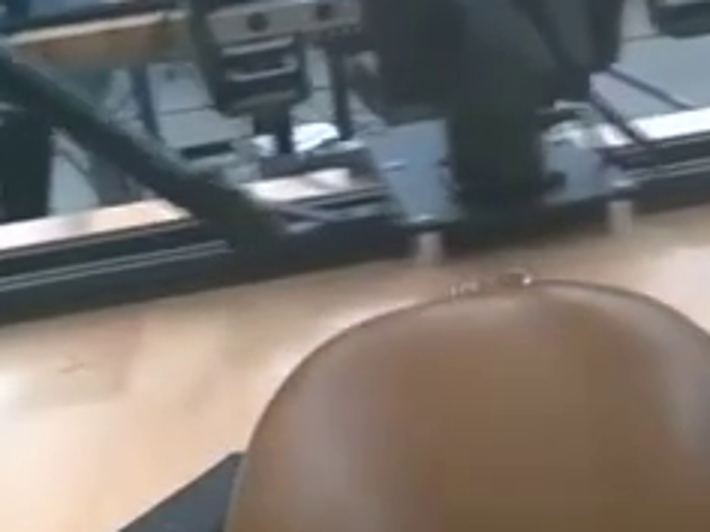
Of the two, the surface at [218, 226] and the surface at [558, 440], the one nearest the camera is the surface at [558, 440].
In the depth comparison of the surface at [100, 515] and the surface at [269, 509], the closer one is the surface at [269, 509].
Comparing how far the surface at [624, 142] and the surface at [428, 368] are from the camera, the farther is the surface at [624, 142].
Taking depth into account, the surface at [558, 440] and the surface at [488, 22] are 28 centimeters apart.
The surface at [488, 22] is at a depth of 34 centimeters.
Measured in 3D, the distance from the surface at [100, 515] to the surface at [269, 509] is 29 centimeters.
